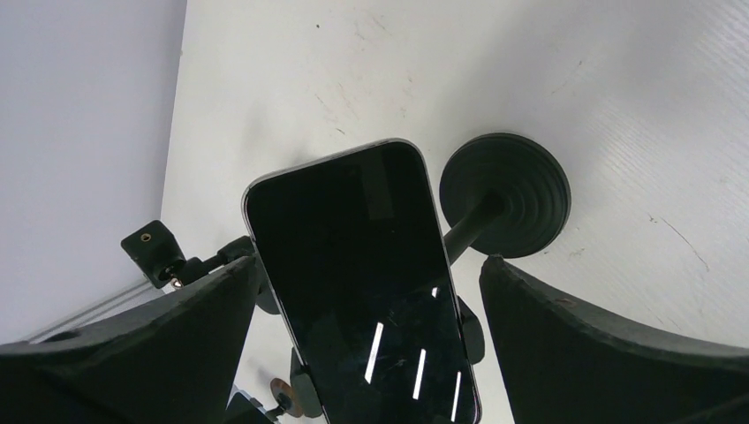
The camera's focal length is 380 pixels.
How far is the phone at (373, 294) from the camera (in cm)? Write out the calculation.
Real span ≈ 6.8 cm
Edges: (283, 316), (449, 277)
Apparent span = √((449 - 283)² + (316 - 277)²) = 171 px
Depth = focal length × real span / apparent span = 380 × 6.8 / 171 = 15.1 cm
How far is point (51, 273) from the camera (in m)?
0.760
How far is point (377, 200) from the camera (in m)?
0.144
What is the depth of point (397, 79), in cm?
35.4
